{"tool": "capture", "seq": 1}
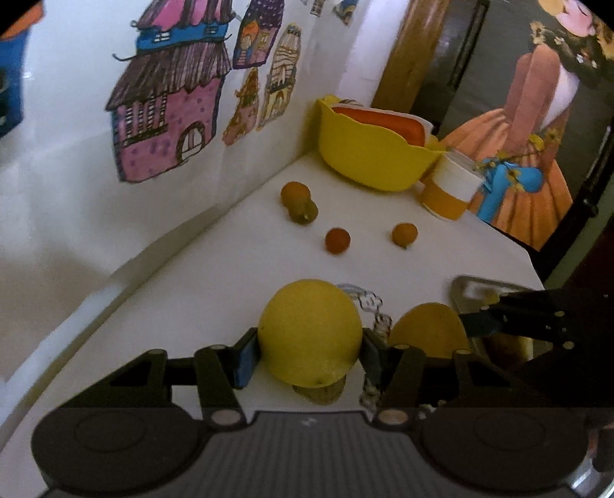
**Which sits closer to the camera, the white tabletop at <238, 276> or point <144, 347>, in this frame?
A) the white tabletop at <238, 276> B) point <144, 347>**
B

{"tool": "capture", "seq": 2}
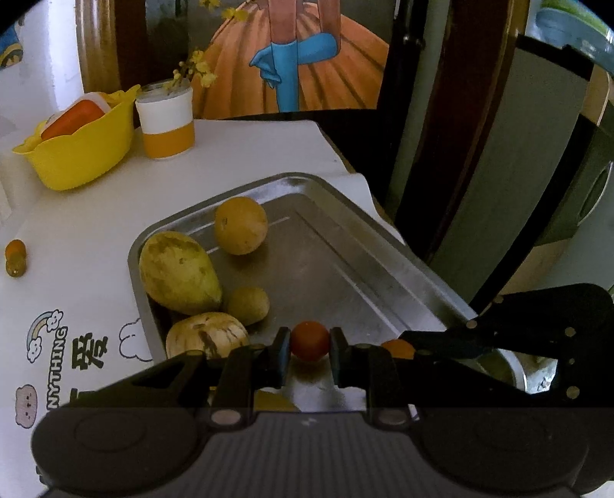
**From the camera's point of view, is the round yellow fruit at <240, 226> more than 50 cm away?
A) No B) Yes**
A

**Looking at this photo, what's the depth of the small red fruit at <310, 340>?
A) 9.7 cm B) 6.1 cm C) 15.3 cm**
C

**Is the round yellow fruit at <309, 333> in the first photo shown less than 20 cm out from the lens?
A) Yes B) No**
A

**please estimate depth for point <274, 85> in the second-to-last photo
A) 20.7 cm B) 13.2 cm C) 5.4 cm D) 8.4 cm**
A

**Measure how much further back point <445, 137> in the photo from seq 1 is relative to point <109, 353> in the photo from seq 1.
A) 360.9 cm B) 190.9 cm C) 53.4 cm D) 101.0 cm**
C

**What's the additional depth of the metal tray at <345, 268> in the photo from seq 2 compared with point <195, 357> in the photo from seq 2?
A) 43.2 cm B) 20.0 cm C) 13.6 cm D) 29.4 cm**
C

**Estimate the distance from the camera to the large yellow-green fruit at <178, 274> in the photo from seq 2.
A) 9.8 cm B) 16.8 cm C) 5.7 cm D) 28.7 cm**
B

